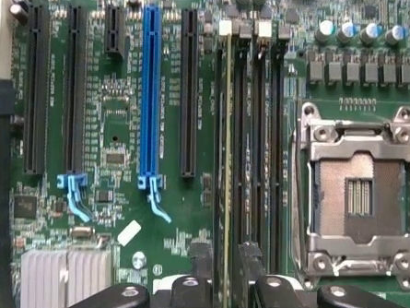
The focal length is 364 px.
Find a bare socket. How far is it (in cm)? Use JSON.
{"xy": [360, 194], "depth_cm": 20.1}
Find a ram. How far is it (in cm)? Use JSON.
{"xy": [227, 175], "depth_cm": 19.6}
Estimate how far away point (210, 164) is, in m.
0.20
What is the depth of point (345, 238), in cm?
19.6
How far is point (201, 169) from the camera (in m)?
0.20
